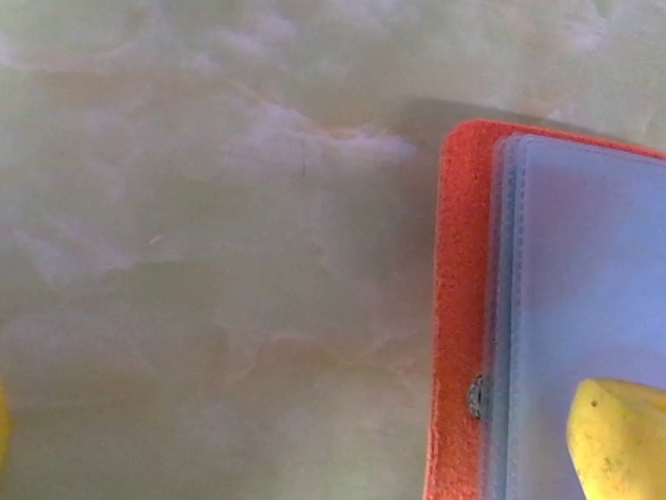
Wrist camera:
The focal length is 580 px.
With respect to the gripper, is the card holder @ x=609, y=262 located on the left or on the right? right
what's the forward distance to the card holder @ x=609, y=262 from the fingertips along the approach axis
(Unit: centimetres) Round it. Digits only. 2
